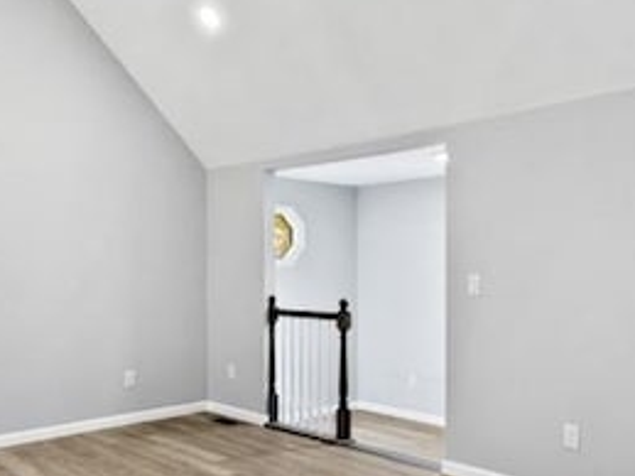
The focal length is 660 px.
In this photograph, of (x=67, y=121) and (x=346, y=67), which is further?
(x=67, y=121)

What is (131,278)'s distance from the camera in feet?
17.9

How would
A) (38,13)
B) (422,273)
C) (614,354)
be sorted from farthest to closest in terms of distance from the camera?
(422,273)
(38,13)
(614,354)

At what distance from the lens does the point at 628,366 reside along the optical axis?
3.41 m

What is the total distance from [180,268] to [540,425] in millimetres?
3336

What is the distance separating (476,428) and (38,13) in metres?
4.29

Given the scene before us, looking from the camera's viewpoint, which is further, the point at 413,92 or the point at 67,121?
the point at 67,121

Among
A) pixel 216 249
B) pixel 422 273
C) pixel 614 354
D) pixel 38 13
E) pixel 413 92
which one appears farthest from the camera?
pixel 422 273

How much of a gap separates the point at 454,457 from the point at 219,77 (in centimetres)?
312

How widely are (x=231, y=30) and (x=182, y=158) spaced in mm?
1647

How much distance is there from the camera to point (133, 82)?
5.51m

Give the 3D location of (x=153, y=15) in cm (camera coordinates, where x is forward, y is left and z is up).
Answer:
(478, 117, 156)

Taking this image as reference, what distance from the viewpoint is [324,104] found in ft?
15.1

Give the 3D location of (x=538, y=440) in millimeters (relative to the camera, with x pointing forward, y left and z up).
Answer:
(3722, -1245, -1156)

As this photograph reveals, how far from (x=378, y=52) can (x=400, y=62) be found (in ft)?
0.48

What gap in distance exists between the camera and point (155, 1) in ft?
15.3

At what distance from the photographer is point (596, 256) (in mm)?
3547

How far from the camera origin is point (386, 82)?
419cm

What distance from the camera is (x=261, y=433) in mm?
5180

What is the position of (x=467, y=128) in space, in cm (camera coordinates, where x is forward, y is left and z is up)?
(412, -91, 65)

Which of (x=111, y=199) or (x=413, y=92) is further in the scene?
(x=111, y=199)

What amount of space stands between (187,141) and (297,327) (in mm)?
2144

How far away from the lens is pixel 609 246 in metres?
3.50
